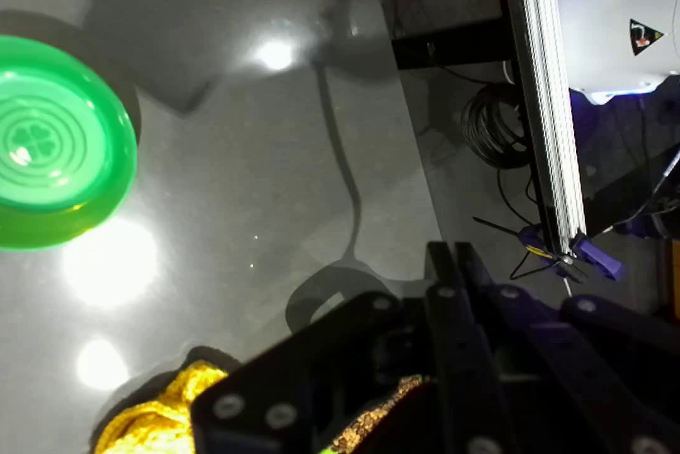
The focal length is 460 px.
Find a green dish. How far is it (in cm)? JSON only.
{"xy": [52, 155], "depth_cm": 30.9}
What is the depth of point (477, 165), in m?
1.611
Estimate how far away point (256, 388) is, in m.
0.090
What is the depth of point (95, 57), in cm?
31.3
